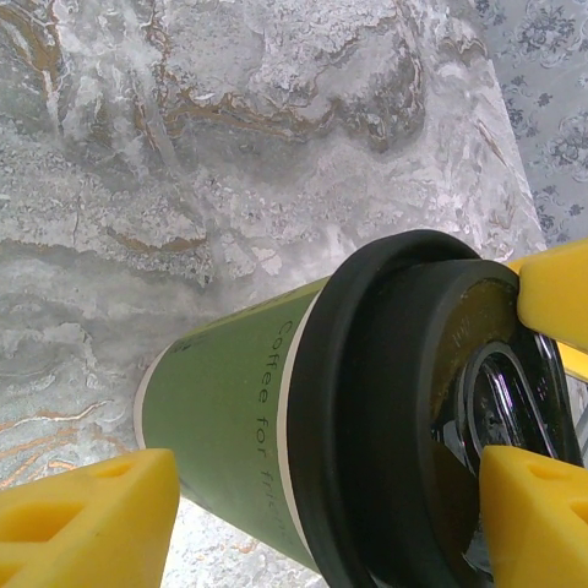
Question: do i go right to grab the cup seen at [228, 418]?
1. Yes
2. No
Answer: 2

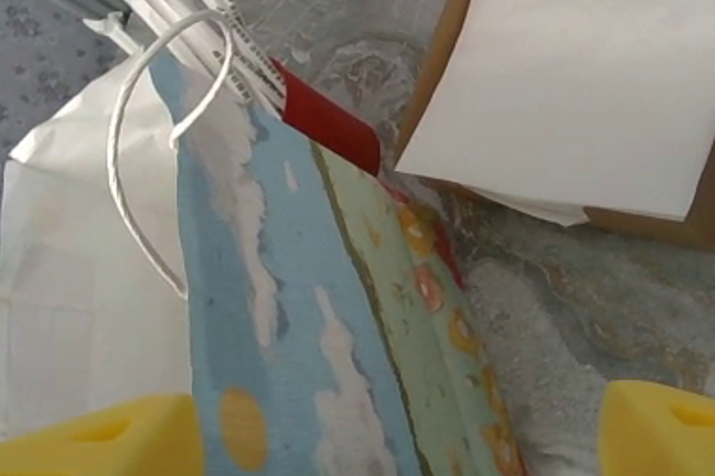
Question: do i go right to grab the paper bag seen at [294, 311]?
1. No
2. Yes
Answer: 1

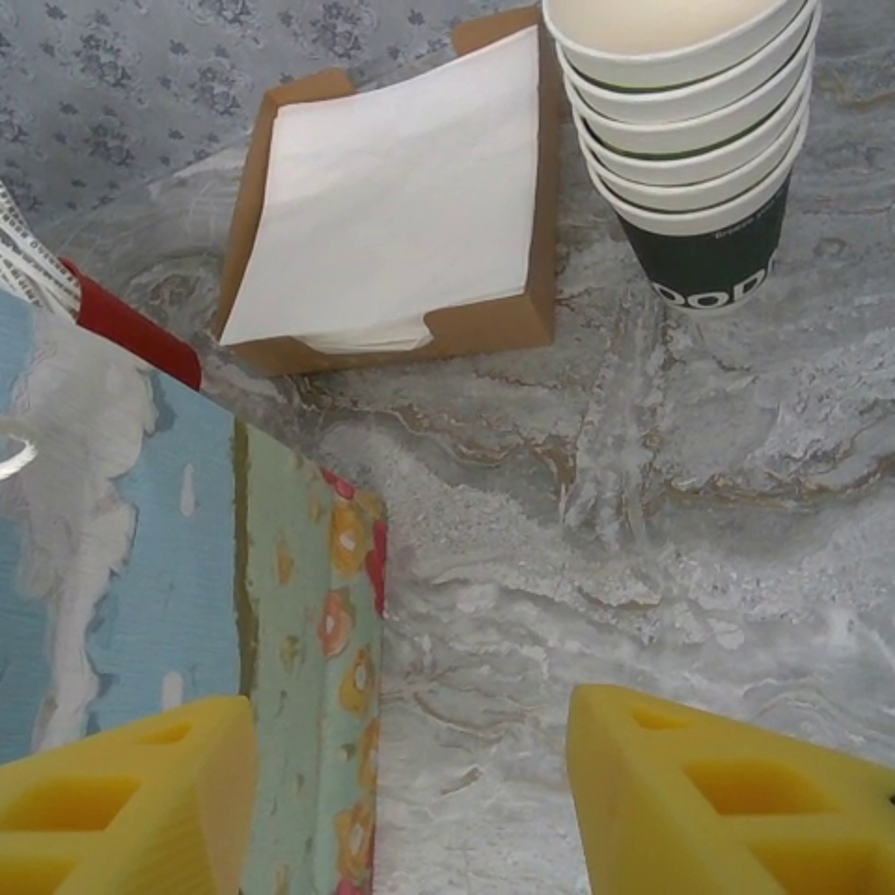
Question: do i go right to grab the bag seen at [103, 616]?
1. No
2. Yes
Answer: 1

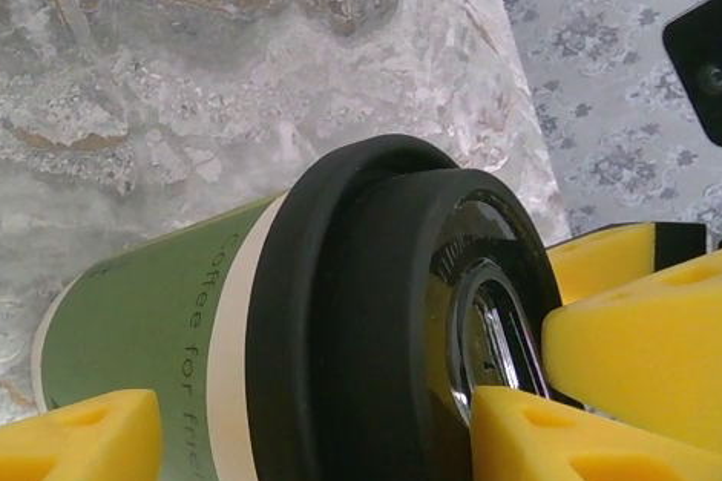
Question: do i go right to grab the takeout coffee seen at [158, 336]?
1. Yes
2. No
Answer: 2

